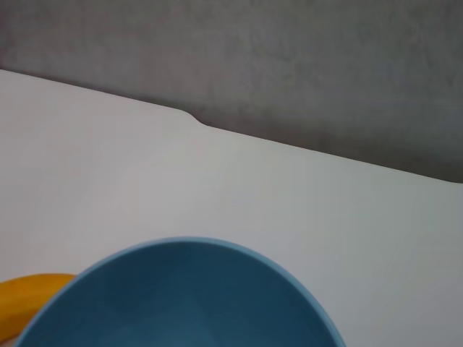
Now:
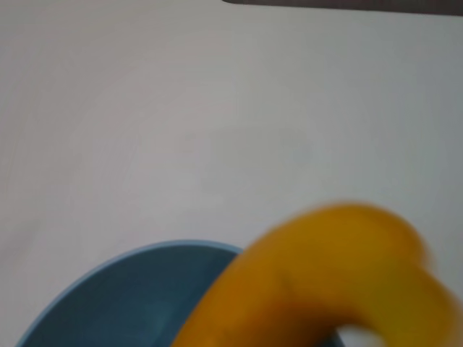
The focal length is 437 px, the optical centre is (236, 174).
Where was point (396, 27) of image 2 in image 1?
[330, 167]
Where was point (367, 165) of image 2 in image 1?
[291, 264]
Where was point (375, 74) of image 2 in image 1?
[308, 198]
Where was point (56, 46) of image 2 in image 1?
[52, 132]
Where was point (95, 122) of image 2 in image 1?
[72, 197]
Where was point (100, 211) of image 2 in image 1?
[60, 269]
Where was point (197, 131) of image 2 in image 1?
[159, 217]
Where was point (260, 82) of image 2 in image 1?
[218, 188]
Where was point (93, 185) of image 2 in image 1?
[59, 247]
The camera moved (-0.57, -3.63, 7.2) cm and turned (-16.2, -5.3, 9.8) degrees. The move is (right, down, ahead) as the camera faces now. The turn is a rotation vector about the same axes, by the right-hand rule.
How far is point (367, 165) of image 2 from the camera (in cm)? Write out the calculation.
Match in image 1: (291, 264)
Lens distortion: small
Corrected for the turn = (291, 264) rotated by (16.2, 5.3, -9.8) degrees = (336, 126)
Parallax in y = 126 - 165 = -39 px
Pixels from centre = 126 - 174 = -48 px
Depth = (focal length * move down - pixels from centre * move ahead) / parallax = (437 * (-3.63) - (-48) * 7.2) / (-39) = (-1586.31 - (-345.6)) / (-39) = -1240.71 / (-39) = 31.8 cm
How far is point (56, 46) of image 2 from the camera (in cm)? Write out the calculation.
Match in image 1: (52, 132)
Lens distortion: small
Corrected for the turn = (52, 132) rotated by (16.2, 5.3, -9.8) degrees = (74, 35)
Parallax in x = 74 - 56 = 18 px
Pixels from centre = 74 - 236 = -162 px
Depth = (focal length * move right - pixels from centre * move ahead) / parallax = (437 * (-0.57) - (-162) * 7.2) / 18 = (-249.09 - (-1166.4)) / 18 = 917.31 / 18 = 51.0 cm
